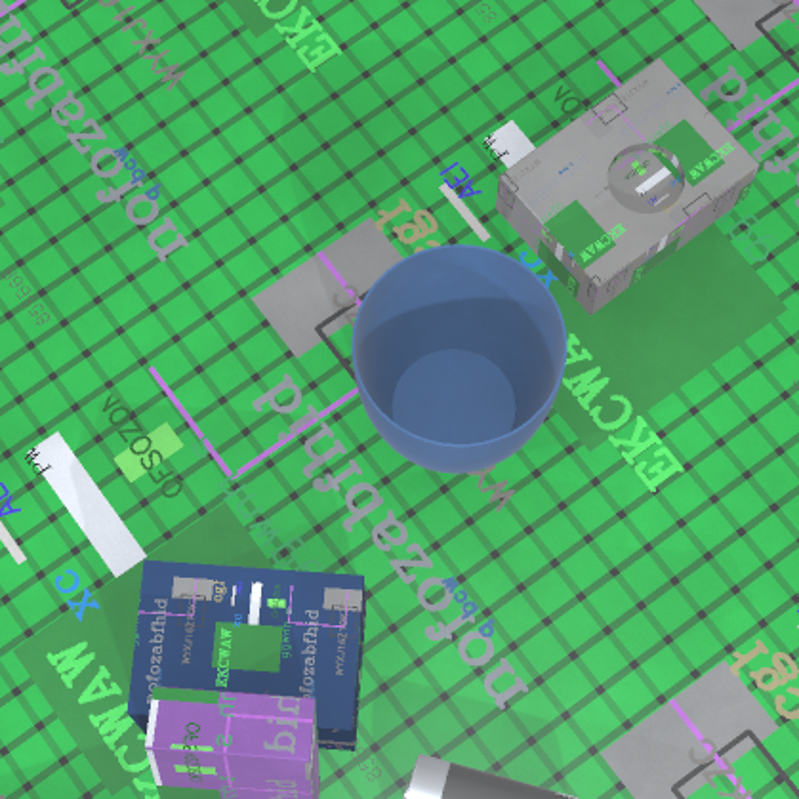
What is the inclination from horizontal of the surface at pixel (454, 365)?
0°.
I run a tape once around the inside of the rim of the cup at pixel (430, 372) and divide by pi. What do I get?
8 cm.
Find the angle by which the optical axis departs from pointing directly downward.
18°.
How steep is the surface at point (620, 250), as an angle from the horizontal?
0°.
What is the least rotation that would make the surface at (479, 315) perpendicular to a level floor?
15°.
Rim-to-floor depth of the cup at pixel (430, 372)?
7 cm.
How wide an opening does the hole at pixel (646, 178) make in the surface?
3 cm.
